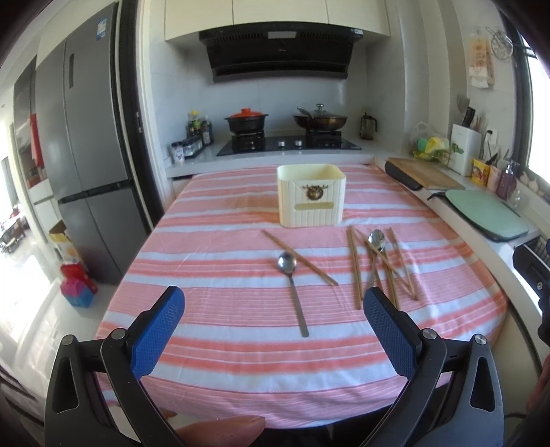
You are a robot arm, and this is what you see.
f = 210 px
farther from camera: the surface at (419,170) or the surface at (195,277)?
the surface at (419,170)
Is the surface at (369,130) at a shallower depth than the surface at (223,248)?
no
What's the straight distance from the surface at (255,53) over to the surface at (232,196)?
955 mm
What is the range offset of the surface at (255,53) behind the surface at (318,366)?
701 mm
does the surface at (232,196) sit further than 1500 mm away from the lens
no
